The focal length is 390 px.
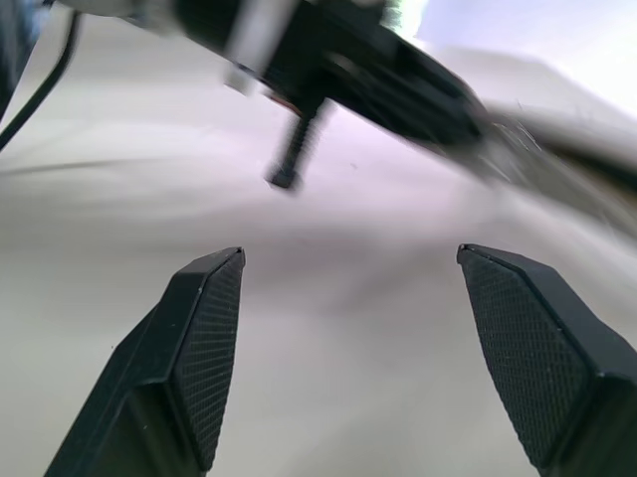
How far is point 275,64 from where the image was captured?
15.9 centimetres

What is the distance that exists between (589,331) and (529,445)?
0.024 metres

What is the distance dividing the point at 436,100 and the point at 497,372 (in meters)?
0.116

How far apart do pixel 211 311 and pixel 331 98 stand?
12.2 centimetres

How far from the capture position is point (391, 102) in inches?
6.37

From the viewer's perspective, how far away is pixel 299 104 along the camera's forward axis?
17.0 centimetres

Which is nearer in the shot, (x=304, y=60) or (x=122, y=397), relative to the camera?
(x=122, y=397)

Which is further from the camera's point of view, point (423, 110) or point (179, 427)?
point (423, 110)

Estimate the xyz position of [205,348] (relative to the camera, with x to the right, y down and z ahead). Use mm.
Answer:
(-19, 20, 70)

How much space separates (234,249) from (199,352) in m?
0.035

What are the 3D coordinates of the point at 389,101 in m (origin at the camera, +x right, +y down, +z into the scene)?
(0.031, -0.056, 0.162)

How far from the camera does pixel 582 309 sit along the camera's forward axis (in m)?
0.067

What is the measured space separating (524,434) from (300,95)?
14.3 centimetres

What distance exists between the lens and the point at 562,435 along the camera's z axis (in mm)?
63

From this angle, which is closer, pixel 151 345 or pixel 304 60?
pixel 151 345

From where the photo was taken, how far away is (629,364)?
0.057m

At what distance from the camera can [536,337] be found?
0.225 ft

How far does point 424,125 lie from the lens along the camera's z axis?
6.55 inches

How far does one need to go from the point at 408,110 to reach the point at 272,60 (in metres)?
0.060

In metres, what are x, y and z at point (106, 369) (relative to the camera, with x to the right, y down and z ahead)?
(-0.032, 0.020, 0.060)

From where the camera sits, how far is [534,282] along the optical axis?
0.072 meters
